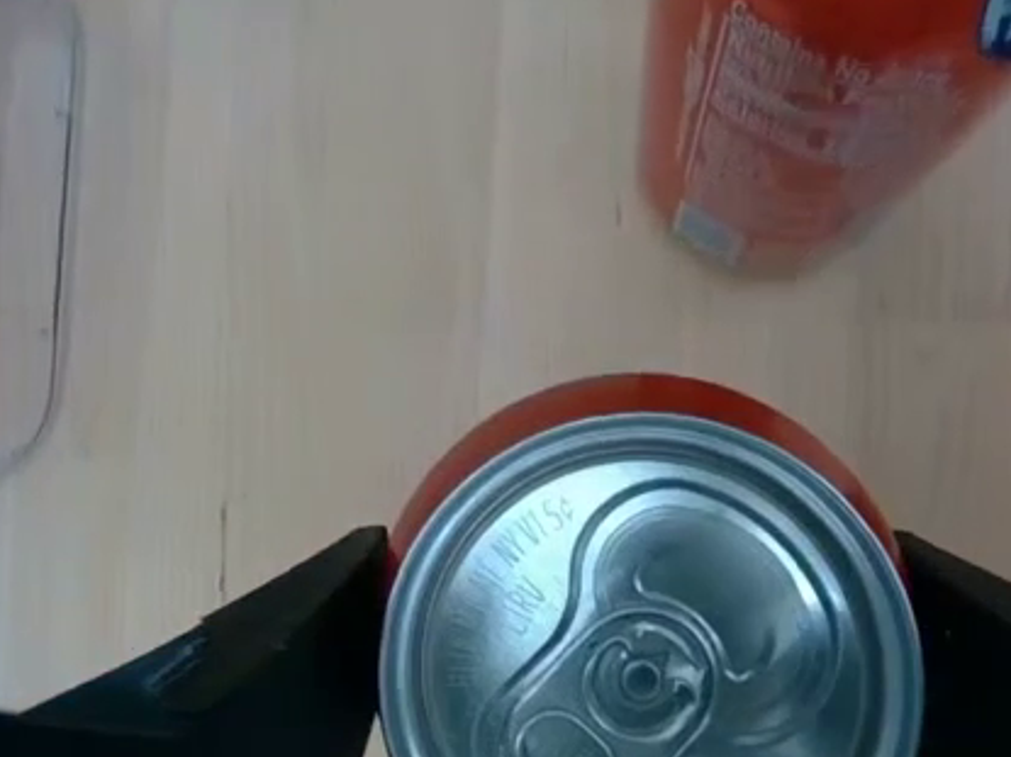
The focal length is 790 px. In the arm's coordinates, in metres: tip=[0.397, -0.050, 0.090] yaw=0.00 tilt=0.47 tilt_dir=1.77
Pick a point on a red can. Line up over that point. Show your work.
Red can: pixel (644, 643)
Where the gripper would land: (603, 572)
Gap right in the image ~ 0.005 m
Gap up in the image ~ -0.007 m
Image right, in the arm's axes = (cos(yaw), sin(yaw)) = (cos(0.00), sin(0.00)) = (1.000, 0.000)
Image up, in the arm's axes = (-sin(yaw), cos(yaw)) = (0.000, 1.000)
Move = gap right * image right + gap up * image up = 0.005 * (1.000, 0.000) + (-0.007) * (0.000, 1.000) = (0.005, -0.007) m
Target = tip + move = (0.397, -0.050) + (0.005, -0.007) = (0.402, -0.057) m
Length of the move = sqrt(0.005**2 + (-0.007)**2) = 0.009 m
Already lined up (within 0.02 m)? 0.009 < 0.02, so yes
